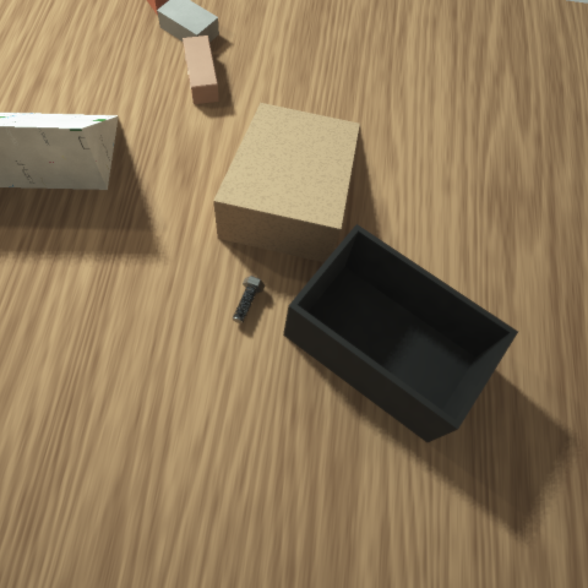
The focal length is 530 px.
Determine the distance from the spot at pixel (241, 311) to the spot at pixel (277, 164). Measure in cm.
13.0 centimetres
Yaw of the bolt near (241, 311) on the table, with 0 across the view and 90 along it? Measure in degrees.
69°
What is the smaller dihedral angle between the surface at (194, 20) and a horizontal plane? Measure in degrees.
0°
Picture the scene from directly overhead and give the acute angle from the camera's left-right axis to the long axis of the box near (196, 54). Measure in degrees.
78°
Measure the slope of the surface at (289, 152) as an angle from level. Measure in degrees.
20°
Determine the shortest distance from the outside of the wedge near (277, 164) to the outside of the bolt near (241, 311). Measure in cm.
3.4 centimetres
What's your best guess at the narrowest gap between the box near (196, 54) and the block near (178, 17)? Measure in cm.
0.4 centimetres
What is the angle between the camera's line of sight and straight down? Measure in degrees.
24°
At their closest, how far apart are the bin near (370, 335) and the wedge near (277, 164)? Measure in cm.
0.8 centimetres
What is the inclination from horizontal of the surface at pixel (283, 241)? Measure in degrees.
90°
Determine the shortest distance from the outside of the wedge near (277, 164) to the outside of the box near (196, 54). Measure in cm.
3.9 centimetres
